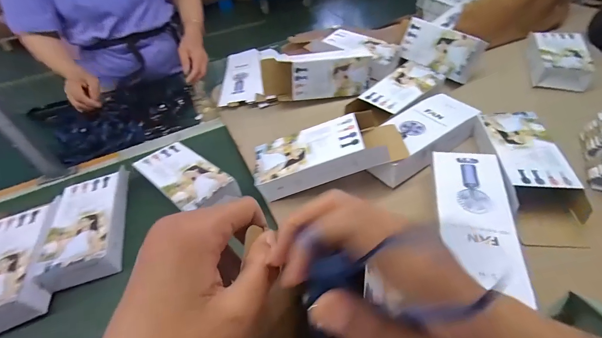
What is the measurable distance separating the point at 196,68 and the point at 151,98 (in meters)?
0.254

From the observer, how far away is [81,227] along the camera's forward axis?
50.0 centimetres

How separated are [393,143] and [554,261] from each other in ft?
1.025

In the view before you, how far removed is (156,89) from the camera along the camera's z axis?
0.967 metres

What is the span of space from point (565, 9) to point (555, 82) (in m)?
0.333

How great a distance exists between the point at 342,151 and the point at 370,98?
0.221m

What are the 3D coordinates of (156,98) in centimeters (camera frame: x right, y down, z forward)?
(-45.9, -22.5, 96.9)

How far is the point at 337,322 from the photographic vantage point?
0.128m

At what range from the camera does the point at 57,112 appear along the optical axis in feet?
2.872

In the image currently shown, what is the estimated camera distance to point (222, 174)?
0.555 meters

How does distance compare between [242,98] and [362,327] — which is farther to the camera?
[242,98]

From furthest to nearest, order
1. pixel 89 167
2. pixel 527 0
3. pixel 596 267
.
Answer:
pixel 527 0
pixel 89 167
pixel 596 267

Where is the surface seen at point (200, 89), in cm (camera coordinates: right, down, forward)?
(-30.8, -24.4, 93.5)

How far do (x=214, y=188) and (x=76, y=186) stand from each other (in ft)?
0.902

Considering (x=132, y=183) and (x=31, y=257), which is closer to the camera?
(x=31, y=257)

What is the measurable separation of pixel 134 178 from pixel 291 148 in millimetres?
346

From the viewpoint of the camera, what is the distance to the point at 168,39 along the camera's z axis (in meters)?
0.915

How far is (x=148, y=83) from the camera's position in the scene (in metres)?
0.941

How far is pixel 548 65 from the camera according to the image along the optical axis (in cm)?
66.0

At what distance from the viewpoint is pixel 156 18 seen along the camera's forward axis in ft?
2.856

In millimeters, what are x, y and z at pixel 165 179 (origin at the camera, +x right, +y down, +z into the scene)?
(-246, 19, 554)

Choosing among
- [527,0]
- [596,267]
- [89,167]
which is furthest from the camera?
[527,0]
